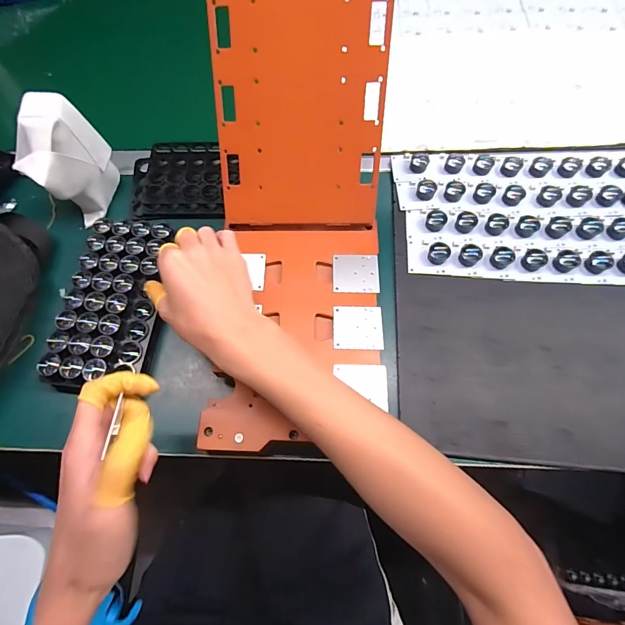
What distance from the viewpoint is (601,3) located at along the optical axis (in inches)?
23.91

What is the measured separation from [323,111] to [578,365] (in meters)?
0.355

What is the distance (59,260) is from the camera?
0.432 m

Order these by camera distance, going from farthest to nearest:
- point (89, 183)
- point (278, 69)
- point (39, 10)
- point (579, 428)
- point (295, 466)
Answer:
point (39, 10) → point (295, 466) → point (89, 183) → point (579, 428) → point (278, 69)

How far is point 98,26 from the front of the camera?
2.383ft

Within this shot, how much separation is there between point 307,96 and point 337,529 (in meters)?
0.472

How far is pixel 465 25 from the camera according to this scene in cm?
59.0

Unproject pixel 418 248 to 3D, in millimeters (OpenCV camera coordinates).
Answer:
(118, -74, 445)

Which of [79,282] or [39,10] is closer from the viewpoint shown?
[79,282]

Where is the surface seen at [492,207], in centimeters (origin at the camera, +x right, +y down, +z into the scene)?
(20.9, -12.5, 46.6)

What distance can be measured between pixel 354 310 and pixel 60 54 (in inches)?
34.45

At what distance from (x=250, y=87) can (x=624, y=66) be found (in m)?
0.540

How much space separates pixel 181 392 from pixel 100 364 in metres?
0.083

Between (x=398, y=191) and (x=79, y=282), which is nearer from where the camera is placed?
(x=79, y=282)

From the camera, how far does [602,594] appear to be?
768 millimetres

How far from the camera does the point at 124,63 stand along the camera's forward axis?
803 millimetres

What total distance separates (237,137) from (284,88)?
0.206 feet

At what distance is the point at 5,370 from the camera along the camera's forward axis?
0.364 meters

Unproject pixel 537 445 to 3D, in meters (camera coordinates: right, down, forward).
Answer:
(0.202, 0.120, 0.369)

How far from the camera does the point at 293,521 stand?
1.554ft

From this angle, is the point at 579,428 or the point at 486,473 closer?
the point at 579,428

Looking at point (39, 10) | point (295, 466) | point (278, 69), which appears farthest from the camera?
point (39, 10)

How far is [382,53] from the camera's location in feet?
1.111
